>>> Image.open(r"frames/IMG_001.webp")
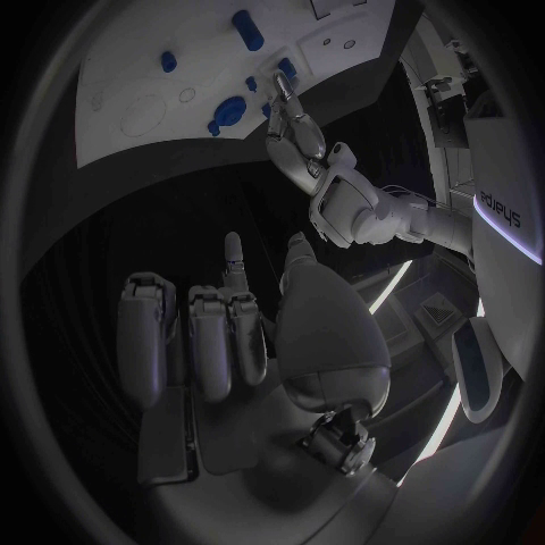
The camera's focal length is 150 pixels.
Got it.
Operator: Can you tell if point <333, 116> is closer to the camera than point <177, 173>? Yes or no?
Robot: No
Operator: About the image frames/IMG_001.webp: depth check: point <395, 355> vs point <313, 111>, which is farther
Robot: Point <395, 355> is the more distant one.
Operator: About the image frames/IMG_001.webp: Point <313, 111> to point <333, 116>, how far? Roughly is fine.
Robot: Looks like 172 mm.
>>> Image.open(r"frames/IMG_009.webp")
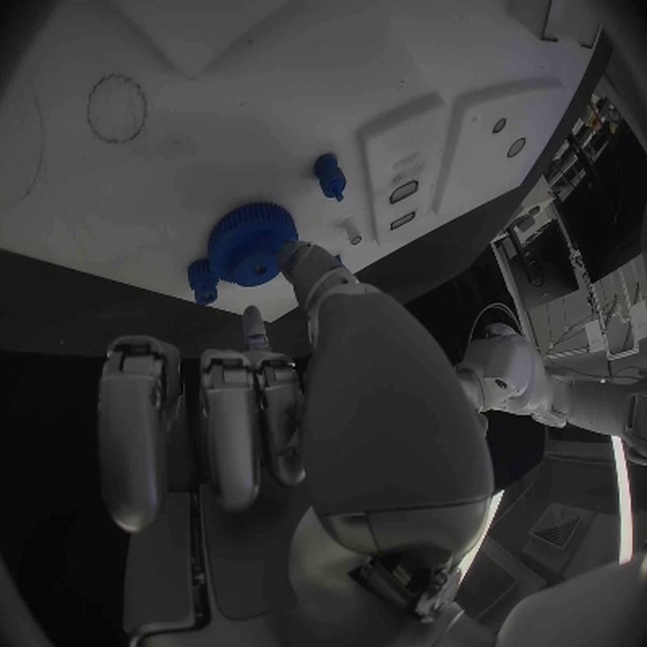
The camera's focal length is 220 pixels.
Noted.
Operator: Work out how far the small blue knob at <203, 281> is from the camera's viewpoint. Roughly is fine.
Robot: It's roughly 129 mm from the lens.
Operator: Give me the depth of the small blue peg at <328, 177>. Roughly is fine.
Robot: 105 mm from the camera.
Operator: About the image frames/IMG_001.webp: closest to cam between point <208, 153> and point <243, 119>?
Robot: Point <243, 119> is in front.
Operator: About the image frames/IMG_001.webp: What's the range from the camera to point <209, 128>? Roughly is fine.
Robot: Its depth is about 225 mm.
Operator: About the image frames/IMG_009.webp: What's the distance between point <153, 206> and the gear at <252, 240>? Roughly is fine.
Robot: 57 mm
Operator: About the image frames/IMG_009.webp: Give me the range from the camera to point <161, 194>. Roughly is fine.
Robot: Approximately 79 mm.
